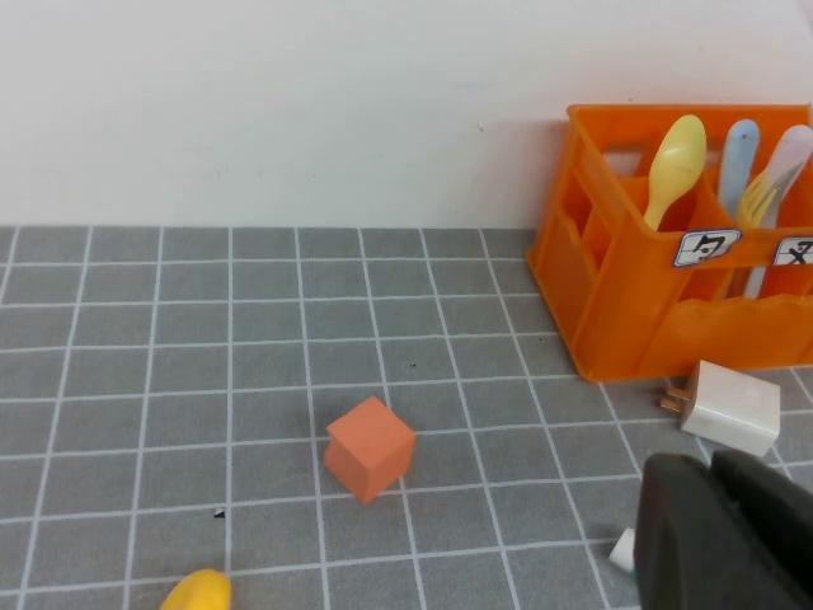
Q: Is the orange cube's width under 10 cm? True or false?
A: True
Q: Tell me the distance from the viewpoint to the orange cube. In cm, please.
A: Roughly 42.9 cm from the viewpoint.
